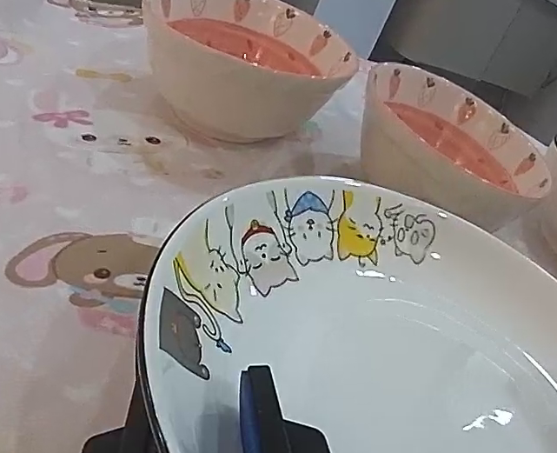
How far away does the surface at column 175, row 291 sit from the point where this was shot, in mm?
136 millimeters.

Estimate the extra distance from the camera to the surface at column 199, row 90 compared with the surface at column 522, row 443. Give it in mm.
70 millimeters.

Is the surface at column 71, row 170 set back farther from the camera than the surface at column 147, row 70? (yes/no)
No.

